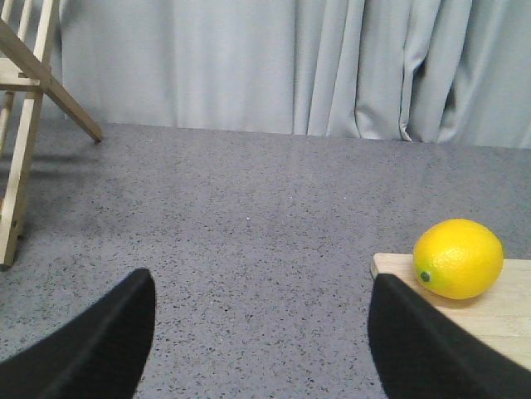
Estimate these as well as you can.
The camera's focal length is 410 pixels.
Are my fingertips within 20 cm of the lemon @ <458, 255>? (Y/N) N
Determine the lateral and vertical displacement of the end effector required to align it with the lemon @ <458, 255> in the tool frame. right by 16.0 cm, down by 10.2 cm
